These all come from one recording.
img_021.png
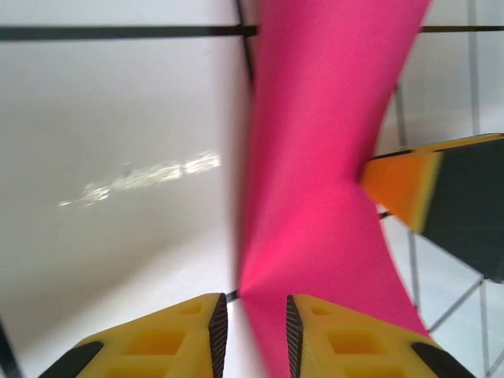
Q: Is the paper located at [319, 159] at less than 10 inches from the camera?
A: yep
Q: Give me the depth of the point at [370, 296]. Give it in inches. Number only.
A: 6.5
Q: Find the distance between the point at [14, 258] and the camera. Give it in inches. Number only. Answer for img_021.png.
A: 3.4
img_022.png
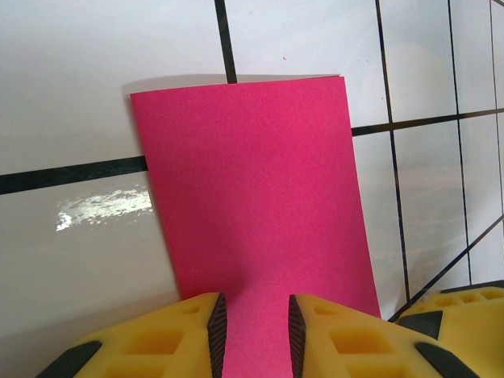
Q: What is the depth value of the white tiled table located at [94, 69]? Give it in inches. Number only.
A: 3.0
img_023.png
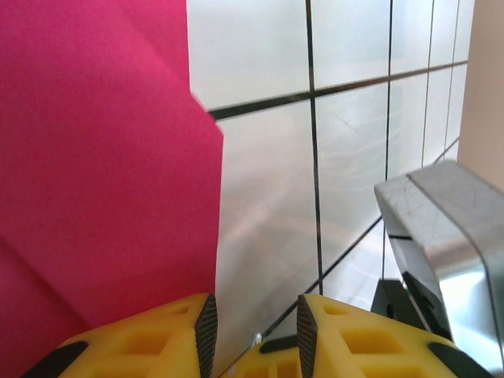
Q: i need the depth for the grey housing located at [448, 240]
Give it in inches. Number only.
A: 2.6
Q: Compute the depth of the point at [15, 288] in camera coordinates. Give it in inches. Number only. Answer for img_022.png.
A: 2.6
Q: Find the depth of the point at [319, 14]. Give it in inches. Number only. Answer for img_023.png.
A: 5.6
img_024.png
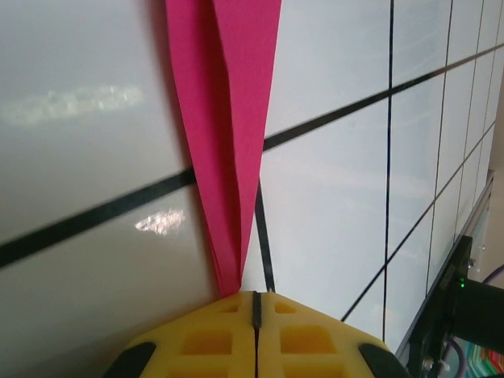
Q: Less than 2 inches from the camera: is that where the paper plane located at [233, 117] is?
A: nope
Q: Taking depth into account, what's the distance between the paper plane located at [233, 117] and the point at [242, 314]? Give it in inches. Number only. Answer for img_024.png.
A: 1.9
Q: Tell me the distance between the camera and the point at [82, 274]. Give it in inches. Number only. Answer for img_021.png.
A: 3.8
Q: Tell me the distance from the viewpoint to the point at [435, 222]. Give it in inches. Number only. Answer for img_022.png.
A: 8.0
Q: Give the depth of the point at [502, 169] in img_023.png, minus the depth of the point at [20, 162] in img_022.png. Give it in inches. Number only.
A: 17.0
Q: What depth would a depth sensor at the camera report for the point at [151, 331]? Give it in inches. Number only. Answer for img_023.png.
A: 2.7
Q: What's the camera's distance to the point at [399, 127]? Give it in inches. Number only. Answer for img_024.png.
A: 6.8
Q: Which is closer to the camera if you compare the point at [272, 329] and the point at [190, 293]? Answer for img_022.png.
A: point at [190, 293]
